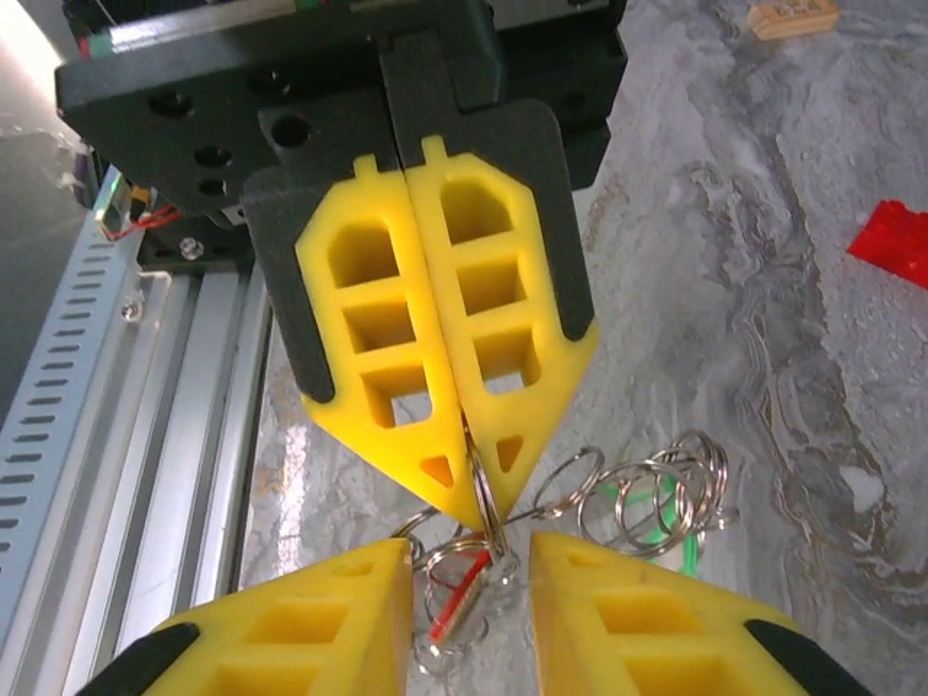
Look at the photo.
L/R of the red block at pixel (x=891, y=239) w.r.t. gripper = right
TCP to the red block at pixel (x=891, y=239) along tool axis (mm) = 242
